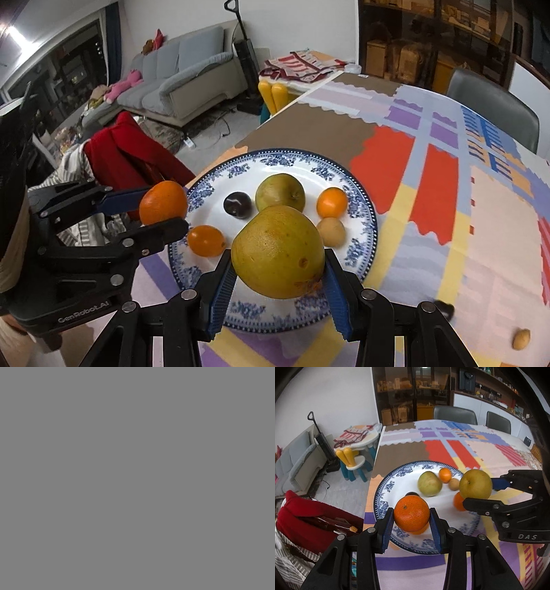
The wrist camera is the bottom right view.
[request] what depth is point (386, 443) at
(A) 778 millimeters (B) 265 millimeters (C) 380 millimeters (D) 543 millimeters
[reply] (C)
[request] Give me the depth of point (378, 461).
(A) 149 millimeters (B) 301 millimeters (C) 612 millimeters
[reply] (B)
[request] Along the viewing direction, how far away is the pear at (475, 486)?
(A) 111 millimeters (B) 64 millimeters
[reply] (A)
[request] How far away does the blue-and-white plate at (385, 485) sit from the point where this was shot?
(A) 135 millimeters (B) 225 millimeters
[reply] (B)
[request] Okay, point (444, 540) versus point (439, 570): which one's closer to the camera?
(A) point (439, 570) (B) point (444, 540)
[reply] (B)
